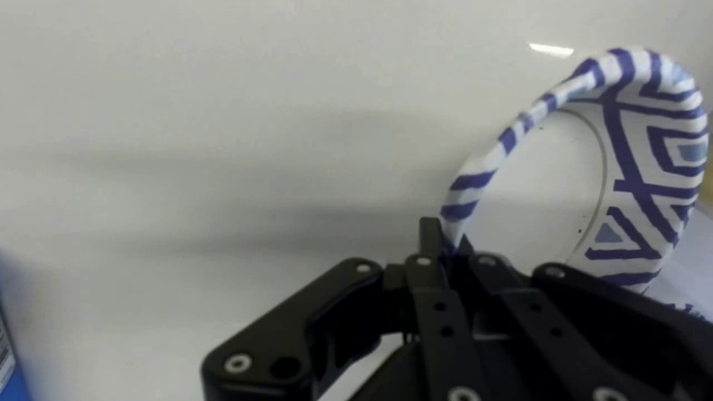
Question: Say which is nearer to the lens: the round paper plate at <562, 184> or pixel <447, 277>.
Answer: I'd say pixel <447, 277>.

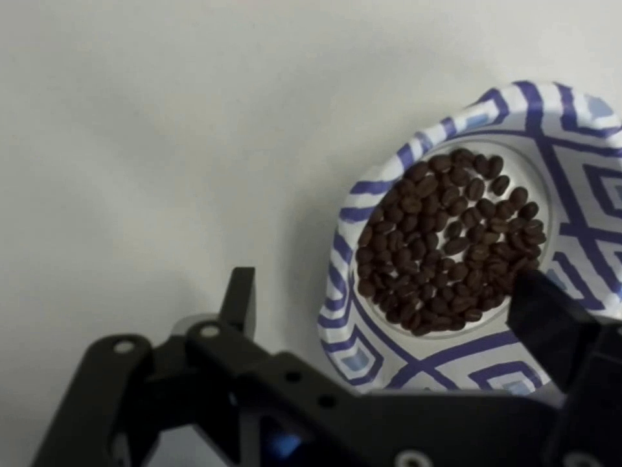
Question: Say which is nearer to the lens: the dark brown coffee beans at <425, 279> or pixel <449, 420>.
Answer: I'd say pixel <449, 420>.

